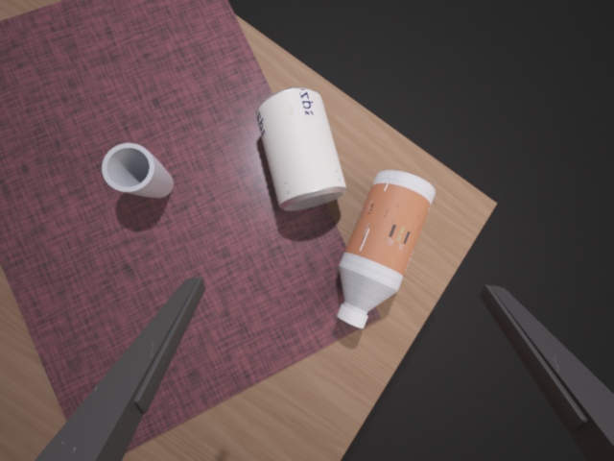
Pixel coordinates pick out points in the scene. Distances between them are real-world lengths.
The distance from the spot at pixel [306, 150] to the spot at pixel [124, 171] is 7.4 in.
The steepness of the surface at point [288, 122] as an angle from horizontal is 15°.
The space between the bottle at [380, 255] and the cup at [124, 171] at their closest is 8.0 in.
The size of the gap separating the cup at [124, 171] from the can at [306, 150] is 4.2 in.
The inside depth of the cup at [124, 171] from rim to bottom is 2.2 in.
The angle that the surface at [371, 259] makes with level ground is 22°.
